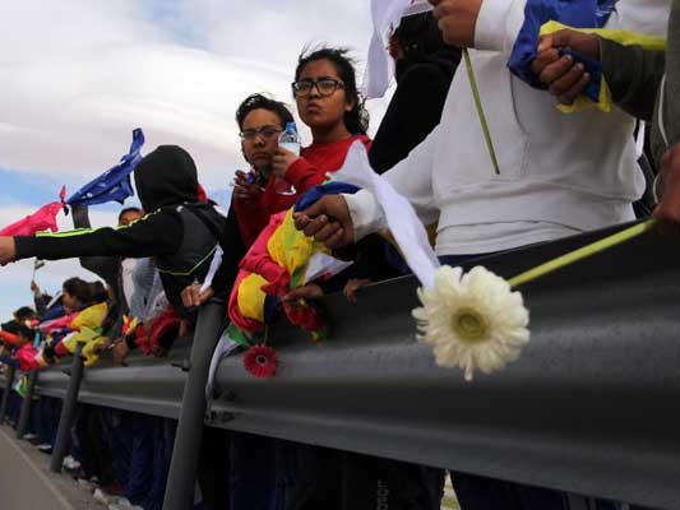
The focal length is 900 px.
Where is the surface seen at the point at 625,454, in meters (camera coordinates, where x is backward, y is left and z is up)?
(-1.32, -0.42, -0.29)

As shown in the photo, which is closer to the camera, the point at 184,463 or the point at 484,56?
the point at 484,56

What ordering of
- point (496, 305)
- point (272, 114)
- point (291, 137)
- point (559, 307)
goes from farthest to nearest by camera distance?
1. point (272, 114)
2. point (291, 137)
3. point (559, 307)
4. point (496, 305)

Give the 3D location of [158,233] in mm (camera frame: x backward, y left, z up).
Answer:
(-4219, 851, 99)

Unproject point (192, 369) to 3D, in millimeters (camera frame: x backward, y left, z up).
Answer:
(-3330, 548, -423)

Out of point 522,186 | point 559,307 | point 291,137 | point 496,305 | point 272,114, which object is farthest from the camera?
point 272,114

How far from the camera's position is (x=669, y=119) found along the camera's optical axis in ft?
4.48

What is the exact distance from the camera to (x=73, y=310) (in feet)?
30.5

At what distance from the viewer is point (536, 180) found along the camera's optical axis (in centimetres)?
188

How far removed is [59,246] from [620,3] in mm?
2856

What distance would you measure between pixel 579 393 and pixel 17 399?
1422cm

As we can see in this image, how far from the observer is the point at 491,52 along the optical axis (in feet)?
6.75

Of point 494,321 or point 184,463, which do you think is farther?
point 184,463

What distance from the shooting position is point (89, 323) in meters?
7.25

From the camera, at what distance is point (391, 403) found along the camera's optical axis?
77.6 inches

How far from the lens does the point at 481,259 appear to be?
1.58 meters

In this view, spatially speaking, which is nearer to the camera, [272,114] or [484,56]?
[484,56]

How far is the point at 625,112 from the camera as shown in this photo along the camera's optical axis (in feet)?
6.09

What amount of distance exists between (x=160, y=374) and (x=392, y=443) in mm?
2480

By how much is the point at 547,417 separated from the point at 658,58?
70 centimetres

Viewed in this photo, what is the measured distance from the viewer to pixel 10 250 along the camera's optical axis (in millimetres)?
3903

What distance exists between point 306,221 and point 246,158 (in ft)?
5.74

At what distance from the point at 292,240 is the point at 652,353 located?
4.67ft
